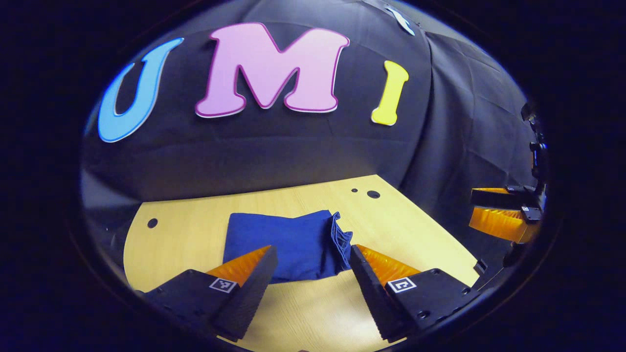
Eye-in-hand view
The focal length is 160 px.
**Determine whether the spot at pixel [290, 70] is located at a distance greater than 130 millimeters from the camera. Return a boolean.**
true

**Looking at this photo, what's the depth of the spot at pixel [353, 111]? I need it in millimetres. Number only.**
395

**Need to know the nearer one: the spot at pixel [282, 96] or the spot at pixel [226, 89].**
spot at pixel [226, 89]

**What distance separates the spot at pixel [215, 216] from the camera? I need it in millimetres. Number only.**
406

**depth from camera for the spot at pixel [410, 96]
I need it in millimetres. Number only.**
414

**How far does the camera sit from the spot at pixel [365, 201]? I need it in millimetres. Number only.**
531

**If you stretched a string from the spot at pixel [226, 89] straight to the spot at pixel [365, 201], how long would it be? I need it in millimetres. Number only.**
555

